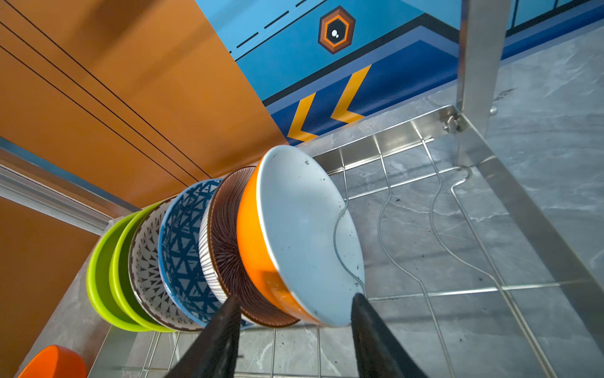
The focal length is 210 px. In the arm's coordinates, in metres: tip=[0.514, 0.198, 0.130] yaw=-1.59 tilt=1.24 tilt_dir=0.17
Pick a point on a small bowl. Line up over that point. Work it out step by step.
Small bowl: at (181, 273)
Going straight down, the gripper lands at: (308, 311)
Gap right in the image ~ -0.087 m
Gap up in the image ~ 0.027 m
Image right, in the arm's axes = (cos(yaw), sin(yaw)) = (cos(-1.59), sin(-1.59)) = (-0.019, -1.000)
Image up, in the arm's axes = (-sin(yaw), cos(yaw)) = (1.000, -0.019)
Move = gap right * image right + gap up * image up = -0.087 * (-0.019, -1.000) + 0.027 * (1.000, -0.019) = (0.029, 0.086) m
Goal = tip + move = (0.514, 0.198) + (0.029, 0.086) = (0.543, 0.284) m
Length of the move = sqrt(0.029**2 + 0.086**2) = 0.091 m
Lined up before moving (within 0.02 m)? 0.091 >= 0.02, so no
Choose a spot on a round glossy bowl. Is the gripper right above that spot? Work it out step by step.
Round glossy bowl: at (292, 202)
Going straight down, the gripper lands at: (308, 311)
Gap right in the image ~ -0.014 m
Gap up in the image ~ 0.073 m
Image right, in the arm's axes = (cos(yaw), sin(yaw)) = (cos(-1.59), sin(-1.59)) = (-0.019, -1.000)
Image up, in the arm's axes = (-sin(yaw), cos(yaw)) = (1.000, -0.019)
Move = gap right * image right + gap up * image up = -0.014 * (-0.019, -1.000) + 0.073 * (1.000, -0.019) = (0.073, 0.013) m
Goal = tip + move = (0.514, 0.198) + (0.073, 0.013) = (0.587, 0.211) m
Length of the move = sqrt(0.073**2 + 0.013**2) = 0.074 m
Lined up (within 0.02 m)? 0.074 >= 0.02, so no
